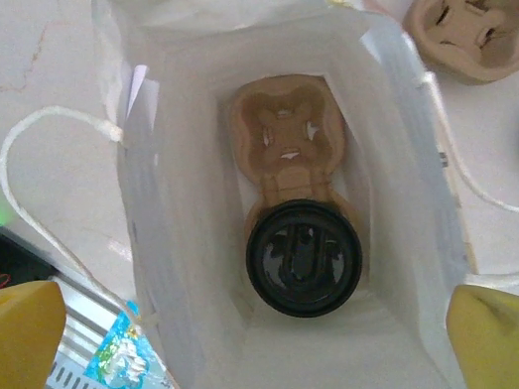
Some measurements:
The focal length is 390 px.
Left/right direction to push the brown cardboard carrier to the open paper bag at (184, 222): left.
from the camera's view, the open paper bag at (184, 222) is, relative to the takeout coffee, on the left.
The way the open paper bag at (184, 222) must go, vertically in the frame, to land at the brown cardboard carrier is up.
